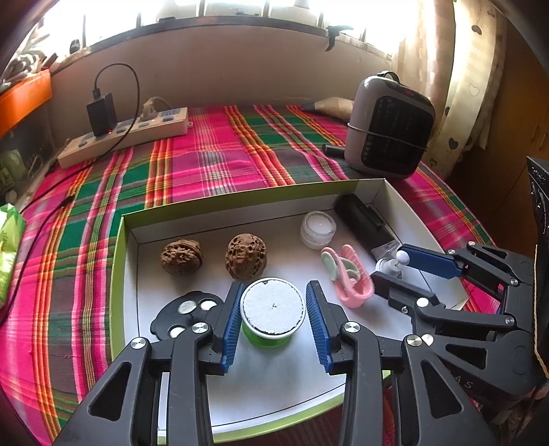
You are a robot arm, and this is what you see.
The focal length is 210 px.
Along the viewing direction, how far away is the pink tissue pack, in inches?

no pink tissue pack in view

Which has the larger depth value, the spot at pixel (176, 171) or the spot at pixel (279, 235)?

spot at pixel (176, 171)

is there a pink clip here

yes

Locate a power strip and estimate the distance from the camera (inches).

(150, 131), 10.0 inches

